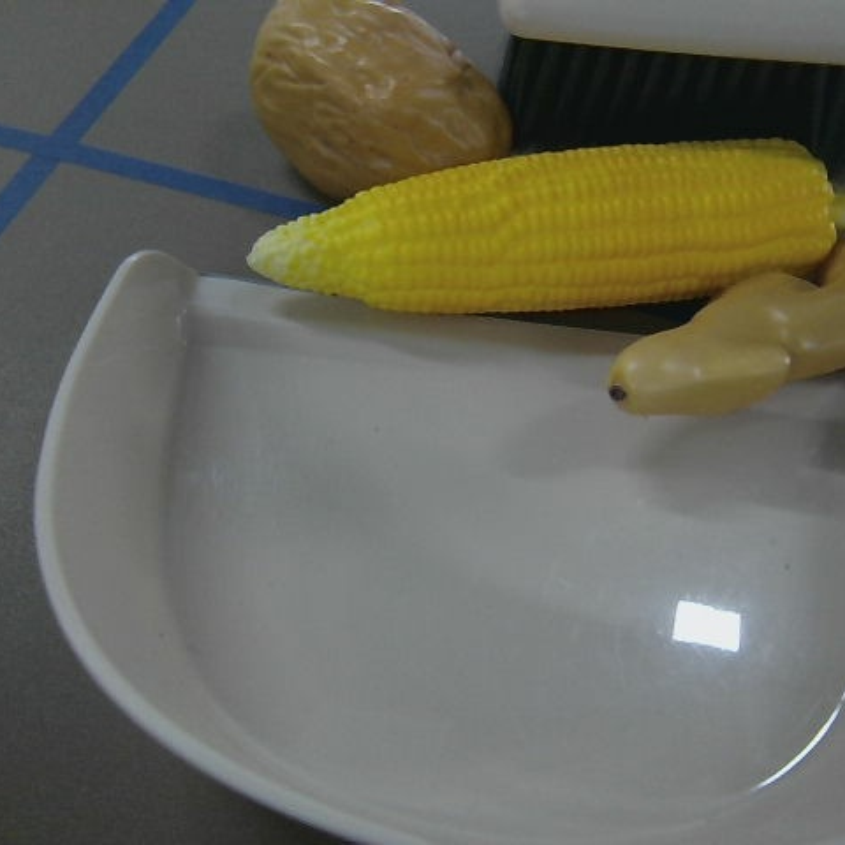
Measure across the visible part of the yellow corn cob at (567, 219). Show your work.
Physical size ≈ 4.6 cm
Edges: (562, 152), (575, 306)
Size in pixels = √((575 - 562)² + (306 - 152)²) = 155 px
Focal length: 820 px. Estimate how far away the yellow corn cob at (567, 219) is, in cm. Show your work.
Distance = focal length × physical size / size in pixels = 820 × 4.6 / 155 = 24.3 cm
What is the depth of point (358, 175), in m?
0.26
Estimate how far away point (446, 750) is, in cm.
18.9
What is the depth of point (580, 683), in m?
0.20
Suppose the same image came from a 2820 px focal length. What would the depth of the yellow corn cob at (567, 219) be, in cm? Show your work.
Distance = focal length × physical size / size in pixels = 2820 × 4.6 / 155 = 83.7 cm
